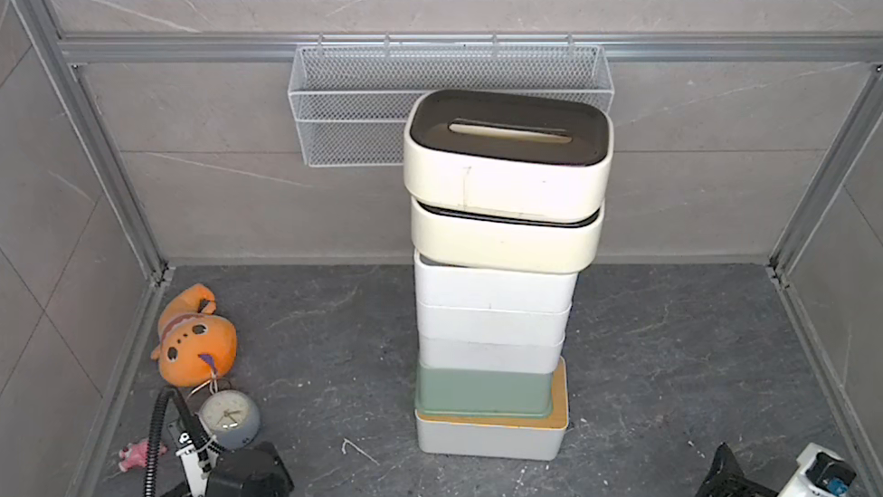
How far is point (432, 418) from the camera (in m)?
0.915
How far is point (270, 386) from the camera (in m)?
1.061
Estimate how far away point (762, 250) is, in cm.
126.8
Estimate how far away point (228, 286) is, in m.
1.196
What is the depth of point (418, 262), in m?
0.717
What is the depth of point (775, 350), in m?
1.112
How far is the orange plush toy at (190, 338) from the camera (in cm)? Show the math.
Opposite edges: (156, 360), (225, 316)
Physical size ~ 11.9 cm
Size in the image = sqrt((225 - 156)**2 + (360 - 316)**2) = 82 px
Focal length ~ 660 px
Depth = focal length * physical size / size in the image = 660 * 11.9 / 82 = 95.8 cm
